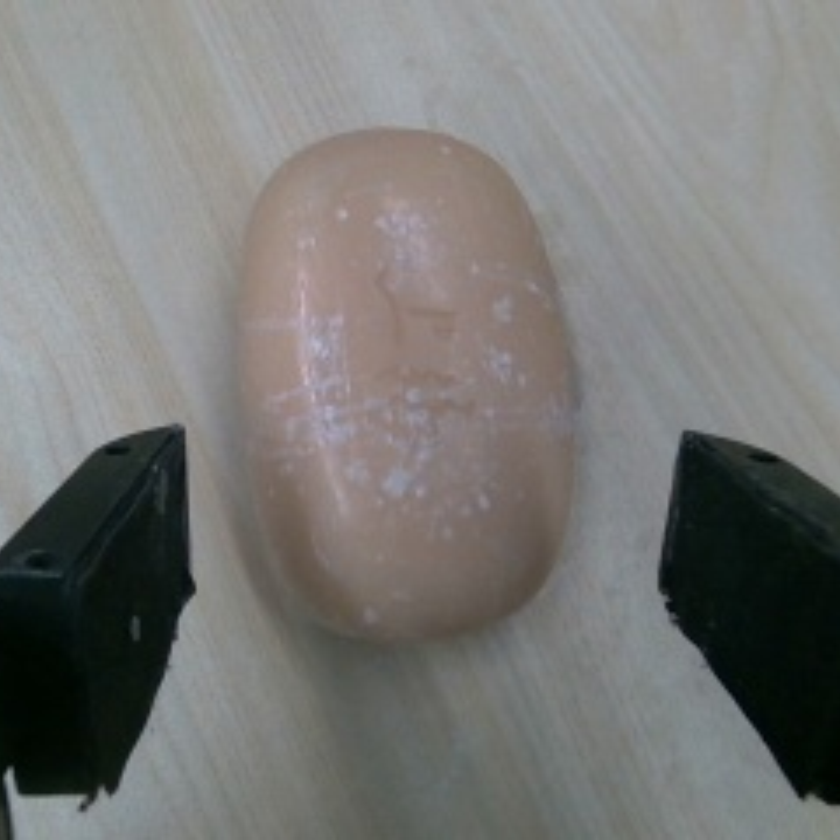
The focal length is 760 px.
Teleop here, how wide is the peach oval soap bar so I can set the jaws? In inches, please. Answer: 2.2 inches
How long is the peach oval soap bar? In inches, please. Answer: 3.5 inches
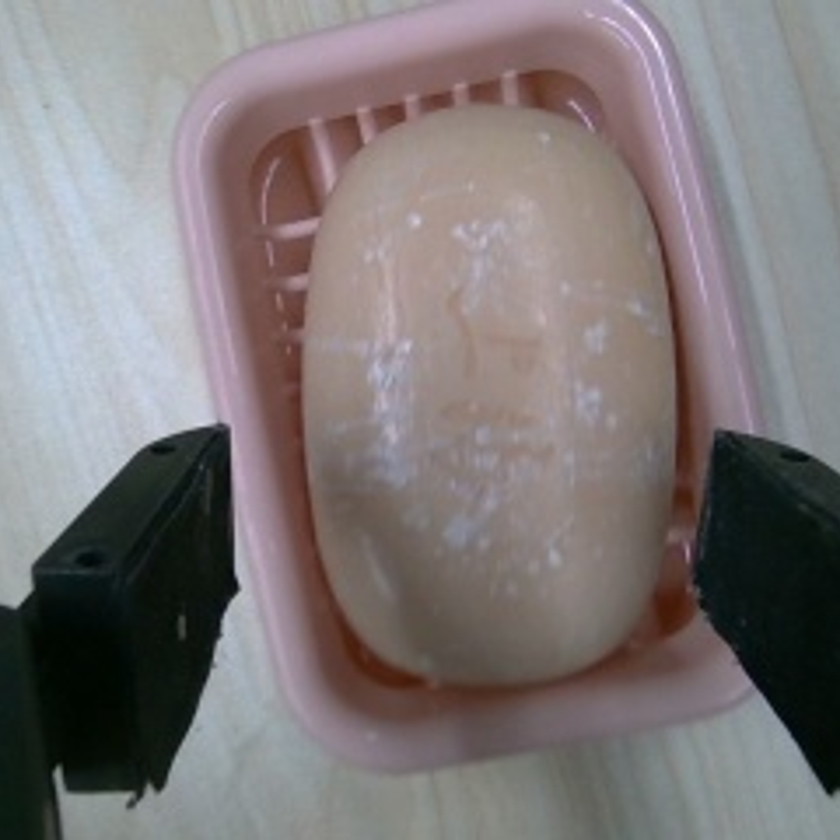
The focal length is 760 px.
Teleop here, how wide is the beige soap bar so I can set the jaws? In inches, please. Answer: 2.2 inches
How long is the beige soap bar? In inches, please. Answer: 3.4 inches
